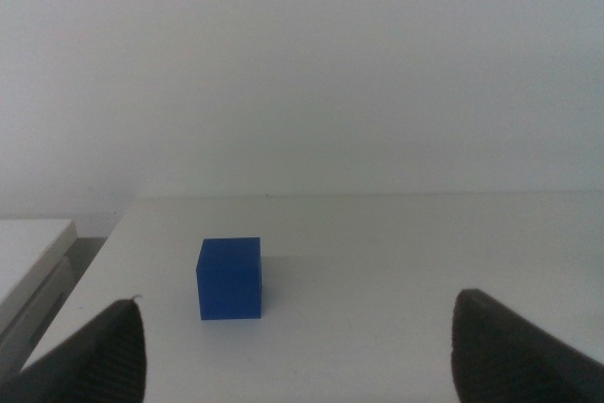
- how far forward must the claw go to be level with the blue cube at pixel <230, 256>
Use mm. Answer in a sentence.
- For the fingertips to be even with the blue cube at pixel <230, 256>, the arm must advance 275 millimetres.
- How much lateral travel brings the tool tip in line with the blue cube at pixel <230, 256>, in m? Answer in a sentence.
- The lateral move that lines the hand up with the blue cube at pixel <230, 256> is 0.045 metres to the left.
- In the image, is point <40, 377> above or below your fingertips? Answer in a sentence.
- Point <40, 377> appears below the fingertips in the image.
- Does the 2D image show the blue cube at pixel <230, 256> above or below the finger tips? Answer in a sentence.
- The blue cube at pixel <230, 256> appears above the finger tips in the 2D image.
